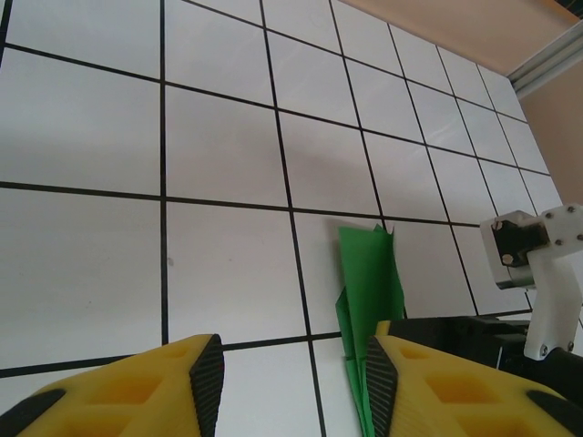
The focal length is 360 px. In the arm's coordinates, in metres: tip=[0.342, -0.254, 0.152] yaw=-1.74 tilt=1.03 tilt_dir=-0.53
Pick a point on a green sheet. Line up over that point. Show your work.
Green sheet: pixel (371, 298)
Spot straight below the gripper: (167, 378)
Offset right in the image ~ 0.152 m
Offset up in the image ~ 0.065 m
Image right, in the arm's axes = (cos(yaw), sin(yaw)) = (cos(-1.74), sin(-1.74)) = (-0.168, -0.986)
Image up, in the arm's axes = (-sin(yaw), cos(yaw)) = (0.986, -0.168)
Move = offset right * image right + offset up * image up = 0.152 * (-0.168, -0.986) + 0.065 * (0.986, -0.168) = (0.039, -0.161) m
New position = tip + move = (0.342, -0.254) + (0.039, -0.161) = (0.381, -0.415) m
Length of the move = sqrt(0.039**2 + (-0.161)**2) = 0.166 m
Lined up before the move (within 0.02 m)? 0.166 >= 0.02, so no
